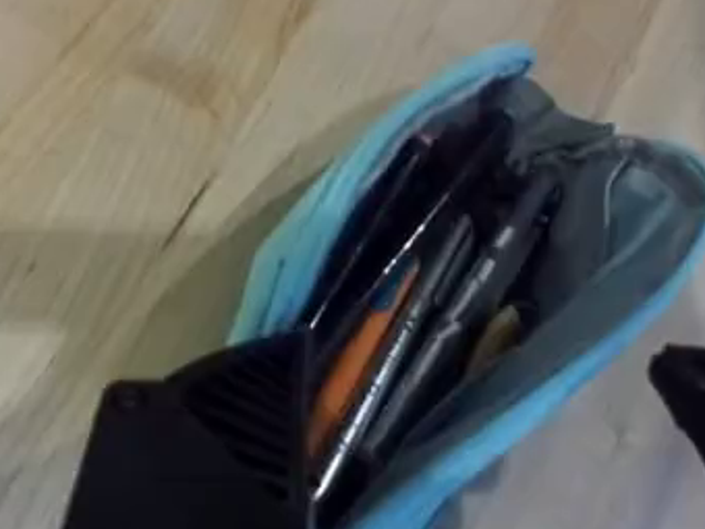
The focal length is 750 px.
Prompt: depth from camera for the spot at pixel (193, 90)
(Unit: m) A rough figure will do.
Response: 0.29 m

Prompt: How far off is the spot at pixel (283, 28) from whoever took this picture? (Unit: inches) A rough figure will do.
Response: 12 in

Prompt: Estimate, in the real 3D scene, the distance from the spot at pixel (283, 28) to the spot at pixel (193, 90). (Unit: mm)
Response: 46 mm

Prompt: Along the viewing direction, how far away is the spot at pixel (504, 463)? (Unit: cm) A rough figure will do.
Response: 31 cm

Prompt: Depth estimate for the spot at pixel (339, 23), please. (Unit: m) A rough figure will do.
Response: 0.31 m

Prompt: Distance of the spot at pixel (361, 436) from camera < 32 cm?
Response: Yep

